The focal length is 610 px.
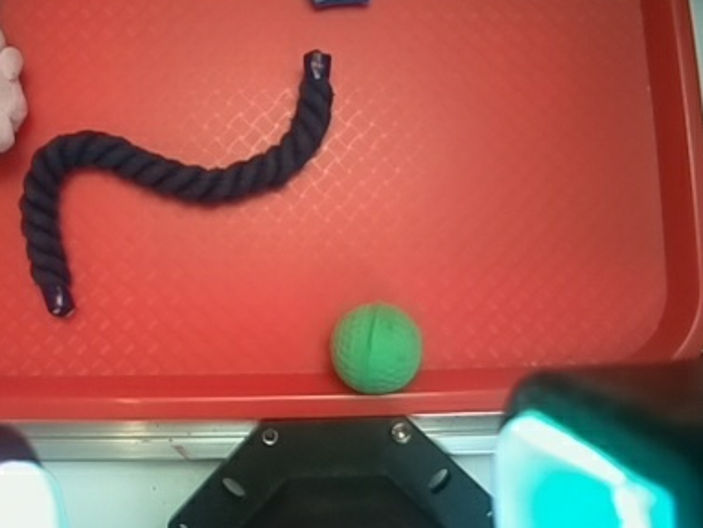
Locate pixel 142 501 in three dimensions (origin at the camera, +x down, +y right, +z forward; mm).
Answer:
(109, -95, 270)

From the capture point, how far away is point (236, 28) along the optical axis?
0.947 ft

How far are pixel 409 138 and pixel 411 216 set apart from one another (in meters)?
0.037

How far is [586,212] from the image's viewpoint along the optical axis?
11.93 inches

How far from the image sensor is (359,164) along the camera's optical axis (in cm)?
29.0

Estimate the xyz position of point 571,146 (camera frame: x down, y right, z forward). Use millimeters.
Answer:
(-58, 108, 305)

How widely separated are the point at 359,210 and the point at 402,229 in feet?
0.071

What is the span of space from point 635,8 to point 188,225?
0.254 meters

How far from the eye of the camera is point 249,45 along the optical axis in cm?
28.9

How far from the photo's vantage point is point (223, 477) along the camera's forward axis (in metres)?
0.253

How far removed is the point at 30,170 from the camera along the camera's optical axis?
10.31 inches

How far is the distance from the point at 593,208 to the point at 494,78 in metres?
0.080

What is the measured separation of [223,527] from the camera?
0.244 m

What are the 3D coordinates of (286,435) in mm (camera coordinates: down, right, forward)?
(73, -27, 257)

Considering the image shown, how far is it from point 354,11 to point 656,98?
15.7 centimetres

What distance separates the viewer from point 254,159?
0.272 metres

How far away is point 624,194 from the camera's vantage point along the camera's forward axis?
0.307 m

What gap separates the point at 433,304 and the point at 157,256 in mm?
130
